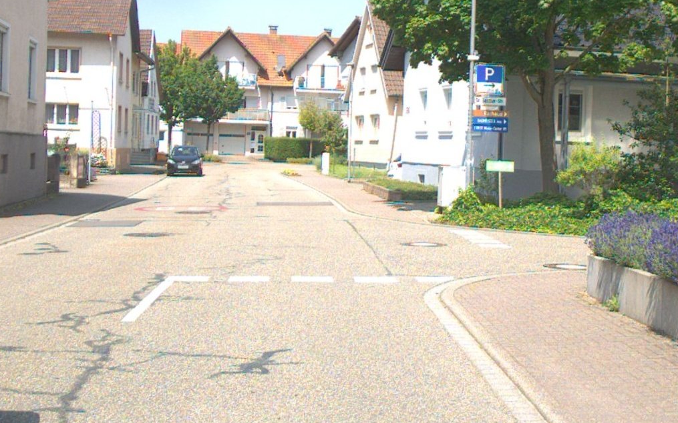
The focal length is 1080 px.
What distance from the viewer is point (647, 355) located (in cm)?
804

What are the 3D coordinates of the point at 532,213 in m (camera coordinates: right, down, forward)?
(3.95, 0.03, 22.02)

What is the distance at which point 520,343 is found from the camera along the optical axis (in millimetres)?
8452

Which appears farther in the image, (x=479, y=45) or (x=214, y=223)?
(x=479, y=45)

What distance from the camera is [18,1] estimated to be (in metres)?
24.8

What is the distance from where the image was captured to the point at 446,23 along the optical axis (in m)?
23.7

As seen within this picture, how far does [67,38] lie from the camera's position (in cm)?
5013

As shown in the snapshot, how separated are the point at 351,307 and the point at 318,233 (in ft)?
29.5

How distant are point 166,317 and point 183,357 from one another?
1757 mm

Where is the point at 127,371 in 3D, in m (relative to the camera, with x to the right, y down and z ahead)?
(-1.43, 1.02, 7.35)

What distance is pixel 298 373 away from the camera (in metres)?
7.44

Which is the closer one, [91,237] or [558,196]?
[91,237]

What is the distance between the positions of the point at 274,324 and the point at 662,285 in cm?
328

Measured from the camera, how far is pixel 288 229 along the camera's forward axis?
20.1 m

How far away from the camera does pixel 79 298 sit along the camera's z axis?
10.9m

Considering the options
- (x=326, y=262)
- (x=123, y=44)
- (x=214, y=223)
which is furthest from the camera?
(x=123, y=44)

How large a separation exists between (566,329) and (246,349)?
9.08ft

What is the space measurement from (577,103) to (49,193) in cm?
1523

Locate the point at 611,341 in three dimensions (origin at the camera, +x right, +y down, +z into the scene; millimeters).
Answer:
(2144, 973, 8521)

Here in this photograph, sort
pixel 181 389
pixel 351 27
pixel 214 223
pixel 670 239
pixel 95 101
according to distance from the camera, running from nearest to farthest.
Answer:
pixel 181 389
pixel 670 239
pixel 214 223
pixel 95 101
pixel 351 27

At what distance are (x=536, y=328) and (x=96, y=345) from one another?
3.60 meters

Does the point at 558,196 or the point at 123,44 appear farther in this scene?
the point at 123,44

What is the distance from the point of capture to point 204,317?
960 cm
